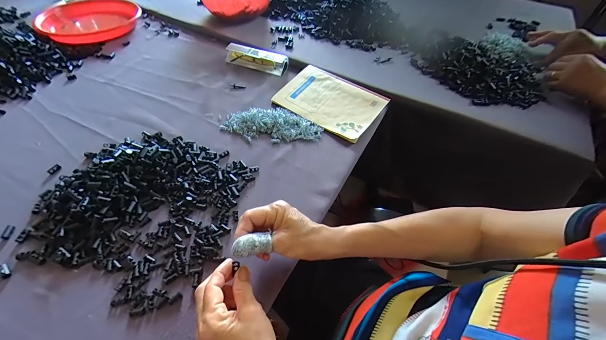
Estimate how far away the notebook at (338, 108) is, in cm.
57.0
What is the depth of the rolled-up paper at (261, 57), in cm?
66.0
